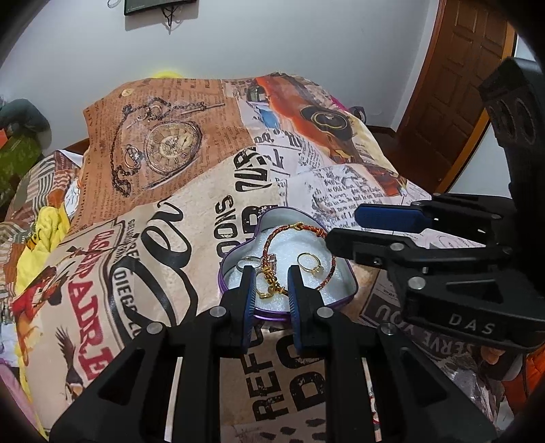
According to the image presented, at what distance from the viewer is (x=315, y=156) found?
0.349 m

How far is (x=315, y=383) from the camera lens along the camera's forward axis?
111mm

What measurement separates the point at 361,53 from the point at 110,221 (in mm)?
1791

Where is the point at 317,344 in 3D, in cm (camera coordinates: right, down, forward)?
(1.7, 4.6, 6.6)

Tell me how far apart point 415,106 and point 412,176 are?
29.21 inches

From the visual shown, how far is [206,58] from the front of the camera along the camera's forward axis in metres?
0.904

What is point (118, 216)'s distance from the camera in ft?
1.002

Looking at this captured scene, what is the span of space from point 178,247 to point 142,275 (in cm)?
5.0

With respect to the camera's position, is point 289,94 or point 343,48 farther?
point 343,48

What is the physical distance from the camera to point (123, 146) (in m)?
0.327

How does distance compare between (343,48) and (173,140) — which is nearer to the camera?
(173,140)

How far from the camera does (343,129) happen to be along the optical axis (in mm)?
536

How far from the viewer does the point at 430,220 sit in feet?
0.361

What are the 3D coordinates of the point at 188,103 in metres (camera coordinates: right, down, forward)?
(-0.197, -0.269, 0.405)

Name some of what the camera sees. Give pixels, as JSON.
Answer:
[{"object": "wooden door", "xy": [456, 95]}]

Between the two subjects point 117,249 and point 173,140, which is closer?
point 117,249

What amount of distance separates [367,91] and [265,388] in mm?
1977

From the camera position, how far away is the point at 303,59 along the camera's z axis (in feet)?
3.580
